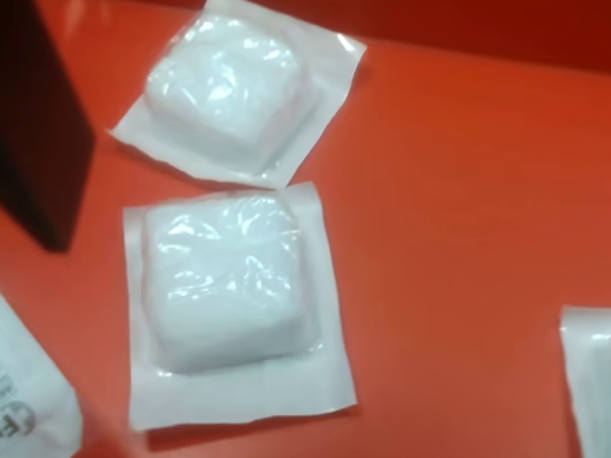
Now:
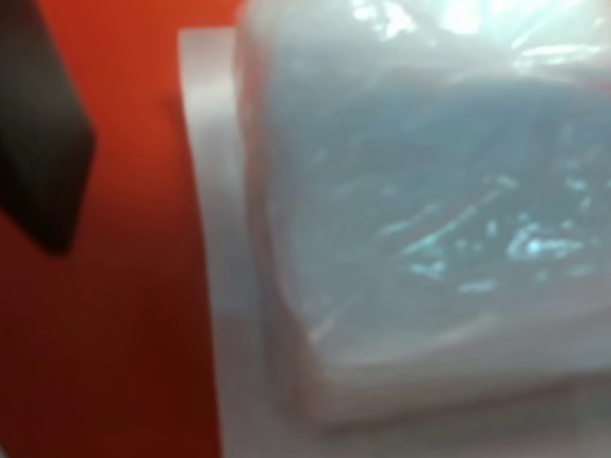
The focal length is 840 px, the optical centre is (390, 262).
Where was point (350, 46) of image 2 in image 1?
[181, 236]
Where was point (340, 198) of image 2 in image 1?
[171, 294]
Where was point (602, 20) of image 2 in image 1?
[277, 226]
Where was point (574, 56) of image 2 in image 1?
[262, 242]
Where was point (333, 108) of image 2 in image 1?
[172, 261]
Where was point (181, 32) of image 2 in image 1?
[124, 204]
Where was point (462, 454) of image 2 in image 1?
[217, 383]
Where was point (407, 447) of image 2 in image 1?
[198, 380]
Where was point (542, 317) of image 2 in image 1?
[239, 336]
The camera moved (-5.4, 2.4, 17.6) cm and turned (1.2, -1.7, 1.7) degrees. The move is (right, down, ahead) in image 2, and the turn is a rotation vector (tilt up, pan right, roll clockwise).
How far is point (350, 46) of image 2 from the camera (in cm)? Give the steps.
In image 1: (181, 236)
Lens distortion: small
Without the rotation = (181, 236) rotated by (-1.2, 1.7, -1.7) degrees = (207, 260)
Shift in y = 260 − 46 = 214 px
Pixels from centre = 260 − 262 = -2 px
Depth = (focal length × move down − pixels from centre × move ahead) ÷ shift = (840 × 2.4 − (-2) × 17.6) ÷ 214 = (2016 − (-35.2)) ÷ 214 = 2051.2 ÷ 214 = 9.6 cm
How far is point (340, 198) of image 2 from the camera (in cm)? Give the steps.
In image 1: (171, 294)
Lens distortion: small
Without the rotation = (171, 294) rotated by (-1.2, 1.7, -1.7) degrees = (198, 317)
Shift in x = 198 − 340 = -142 px
Pixels from centre = 198 − 390 = -192 px
Depth = (focal length × move right − pixels from centre × move ahead) ÷ shift = (840 × (-5.4) − (-192) × 17.6) ÷ (-142) = (-4536 − (-3379.2)) ÷ (-142) = -1156.8 ÷ (-142) = 8.1 cm
